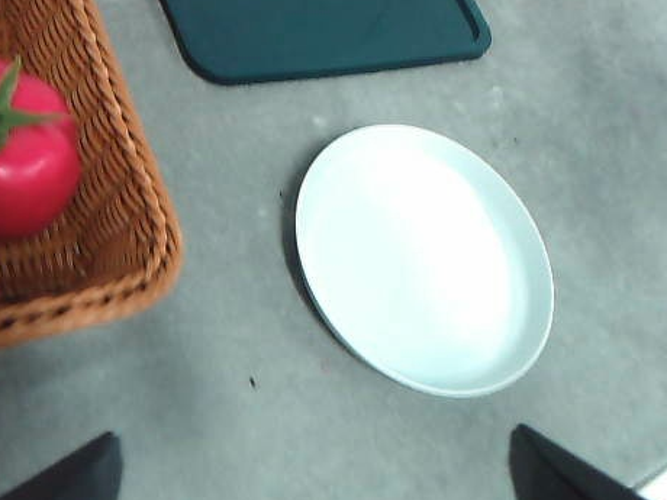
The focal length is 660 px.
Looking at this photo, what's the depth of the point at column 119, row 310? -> 28.1 cm
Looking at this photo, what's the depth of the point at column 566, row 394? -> 43.8 cm
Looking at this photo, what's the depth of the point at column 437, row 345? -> 40.7 cm
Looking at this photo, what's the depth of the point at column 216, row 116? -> 41.7 cm
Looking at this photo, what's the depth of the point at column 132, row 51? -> 41.2 cm
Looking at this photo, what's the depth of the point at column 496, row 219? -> 47.0 cm
